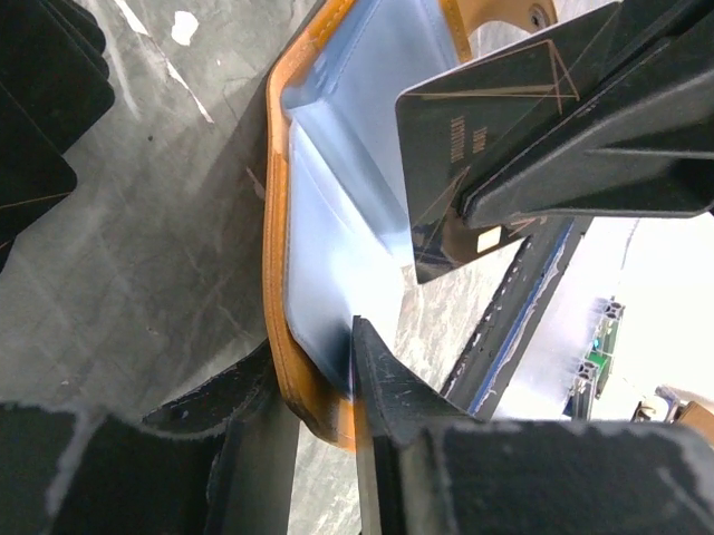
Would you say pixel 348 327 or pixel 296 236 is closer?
pixel 296 236

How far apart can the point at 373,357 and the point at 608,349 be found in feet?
2.97

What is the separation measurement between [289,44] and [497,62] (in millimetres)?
58

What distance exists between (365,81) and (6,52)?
0.278 ft

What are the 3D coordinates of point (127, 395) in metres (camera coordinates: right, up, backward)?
(-0.060, -0.033, -0.124)

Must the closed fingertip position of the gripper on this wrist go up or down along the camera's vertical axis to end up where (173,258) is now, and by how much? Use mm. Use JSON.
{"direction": "up", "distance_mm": 21}

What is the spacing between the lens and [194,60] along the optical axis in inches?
4.35

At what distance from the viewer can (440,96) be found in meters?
0.10

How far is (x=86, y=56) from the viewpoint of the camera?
8.9 cm

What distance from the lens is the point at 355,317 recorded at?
140 mm

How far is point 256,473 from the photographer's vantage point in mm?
76

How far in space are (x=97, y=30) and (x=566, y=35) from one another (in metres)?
0.10

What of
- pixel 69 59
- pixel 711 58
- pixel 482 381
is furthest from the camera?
pixel 482 381

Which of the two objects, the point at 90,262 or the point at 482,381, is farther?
the point at 482,381

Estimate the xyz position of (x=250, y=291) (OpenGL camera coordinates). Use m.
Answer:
(-0.033, -0.007, -0.148)

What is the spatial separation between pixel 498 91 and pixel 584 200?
0.181ft

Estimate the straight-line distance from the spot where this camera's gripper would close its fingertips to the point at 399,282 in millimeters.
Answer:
51

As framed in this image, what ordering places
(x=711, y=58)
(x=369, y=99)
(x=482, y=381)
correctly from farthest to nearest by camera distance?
(x=482, y=381)
(x=369, y=99)
(x=711, y=58)

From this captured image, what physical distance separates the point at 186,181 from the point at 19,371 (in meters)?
0.06

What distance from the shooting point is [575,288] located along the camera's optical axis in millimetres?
540

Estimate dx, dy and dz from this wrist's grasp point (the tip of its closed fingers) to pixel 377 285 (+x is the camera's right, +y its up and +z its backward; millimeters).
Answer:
(16, 12, -16)

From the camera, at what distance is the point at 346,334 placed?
0.13 metres

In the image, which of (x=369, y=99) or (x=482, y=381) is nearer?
(x=369, y=99)

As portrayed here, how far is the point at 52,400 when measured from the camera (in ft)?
0.35

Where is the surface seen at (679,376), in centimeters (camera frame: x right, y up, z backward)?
(125.6, -42.3, -187.7)

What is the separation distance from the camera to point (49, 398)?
10.7 cm

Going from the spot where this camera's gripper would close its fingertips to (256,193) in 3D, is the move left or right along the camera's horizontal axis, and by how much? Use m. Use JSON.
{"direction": "left", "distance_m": 0.020}
